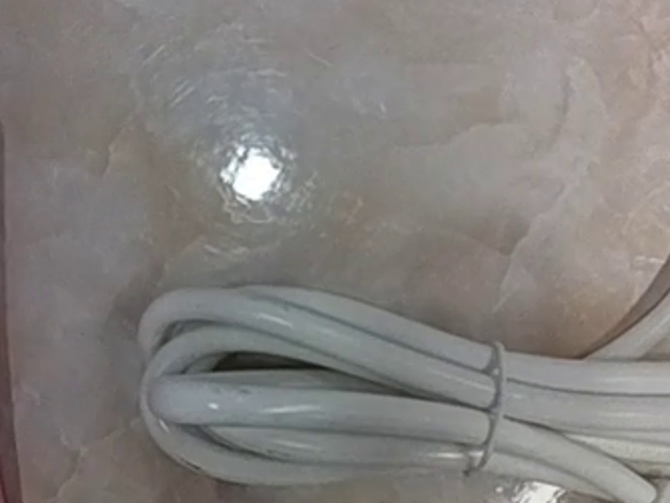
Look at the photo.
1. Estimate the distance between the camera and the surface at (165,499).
16.5 centimeters
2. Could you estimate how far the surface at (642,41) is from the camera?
15.9 centimeters
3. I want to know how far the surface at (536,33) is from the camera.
16.0 centimeters
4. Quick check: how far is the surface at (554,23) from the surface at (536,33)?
0.5 centimeters
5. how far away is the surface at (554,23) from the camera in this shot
16.0 centimeters
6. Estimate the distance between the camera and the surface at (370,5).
16.1 centimeters
